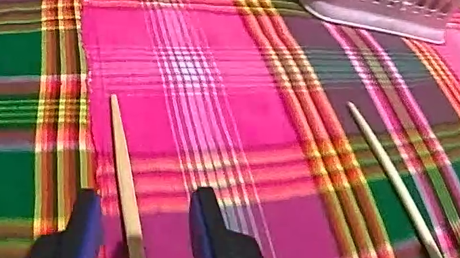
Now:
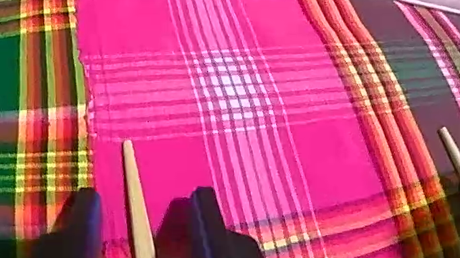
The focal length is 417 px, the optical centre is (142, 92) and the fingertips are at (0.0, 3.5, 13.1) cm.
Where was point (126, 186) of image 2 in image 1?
[112, 122]
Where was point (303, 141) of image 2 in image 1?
[237, 103]
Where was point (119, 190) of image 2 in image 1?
[107, 124]
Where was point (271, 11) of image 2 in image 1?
[220, 24]
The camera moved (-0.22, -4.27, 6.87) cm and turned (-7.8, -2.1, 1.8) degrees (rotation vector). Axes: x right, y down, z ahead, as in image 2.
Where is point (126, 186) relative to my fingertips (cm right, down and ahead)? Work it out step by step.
In image 1: (112, 122)
Lens distortion: small
Corrected for the turn = (112, 122) rotated by (7.8, 2.1, -1.8) degrees = (127, 66)
Parallax in y = 66 − 186 = -120 px
Pixels from centre = 66 − 92 = -26 px
Depth = (focal length × move down − pixels from centre × move ahead) / parallax = (417 × (-4.27) − (-26) × 6.87) / (-120) = (-1780.59 − (-178.62)) / (-120) = -1601.97 / (-120) = 13.3 cm
Right of the camera = (x − centre x) × depth / focal length = (126 − 142) × 13.3 / 417 = -0.5 cm
Down from the camera = (y − centre y) × depth / focal length = (186 − 92) × 13.3 / 417 = 3.0 cm
From the fingertips = (right, down, depth) − fingertips = (-0.5, 3.0, 13.3) − (0.0, 3.5, 13.1) = (-0.5, -0.5, 0.2) cm
Would closing now pinch that exact spot? yes
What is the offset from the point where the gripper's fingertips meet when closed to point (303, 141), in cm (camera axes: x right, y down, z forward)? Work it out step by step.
In image 1: (237, 103)
Lens distortion: large, but it has little effect on this depth
Corrected for the turn = (237, 103) rotated by (7.8, 2.1, -1.8) degrees = (253, 43)
Parallax in y = 43 − 141 = -98 px
Pixels from centre = 43 − 92 = -49 px
Depth = (focal length × move down − pixels from centre × move ahead) / parallax = (417 × (-4.27) − (-49) × 6.87) / (-98) = (-1780.59 − (-336.63)) / (-98) = -1443.96 / (-98) = 14.7 cm
Right of the camera ≈ 6.0 cm
Down from the camera ≈ 1.8 cm
From the fingertips = (right, down, depth) − fingertips = (6.0, 1.8, 14.7) − (0.0, 3.5, 13.1) = (6.0, -1.7, 1.6) cm
Would closing now pinch that exact spot? no
